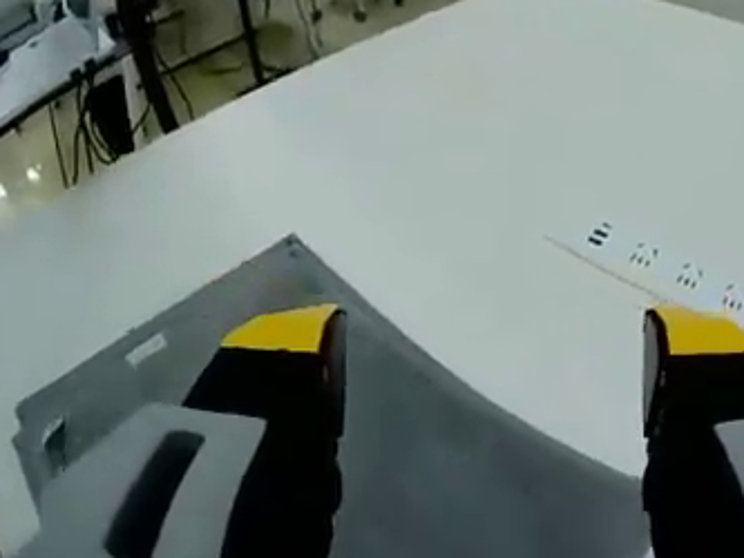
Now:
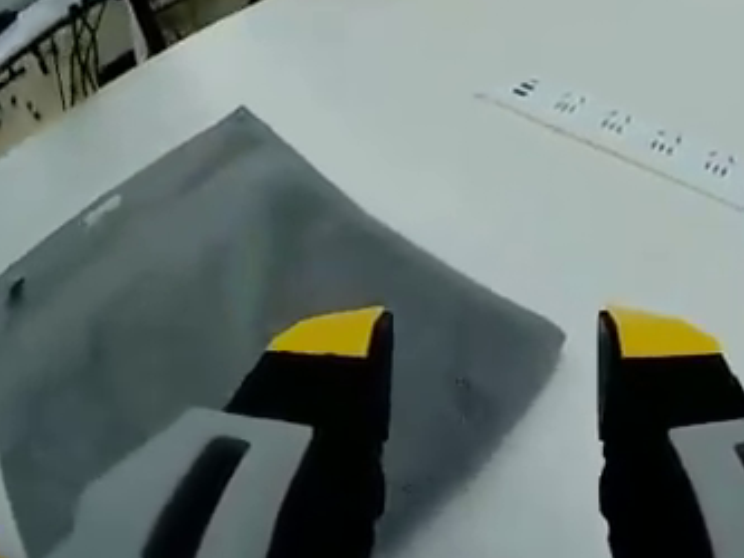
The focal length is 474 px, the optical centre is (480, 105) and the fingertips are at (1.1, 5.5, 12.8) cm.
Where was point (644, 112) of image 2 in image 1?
[668, 244]
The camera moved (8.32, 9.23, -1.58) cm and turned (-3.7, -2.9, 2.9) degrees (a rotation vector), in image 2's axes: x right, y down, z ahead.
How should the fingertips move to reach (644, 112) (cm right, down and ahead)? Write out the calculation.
Same point in image 1: (668, 244)
Lens distortion: too large to triangulate
Depth by eye ≈ 35.7 cm
Right of the camera ≈ 12.9 cm
Down from the camera ≈ 0.6 cm
From the fingertips = (right, down, depth) − fingertips = (12.9, 0.6, 35.7) − (1.1, 5.5, 12.8) = (11.8, -4.9, 22.9) cm
Between the fingers? no
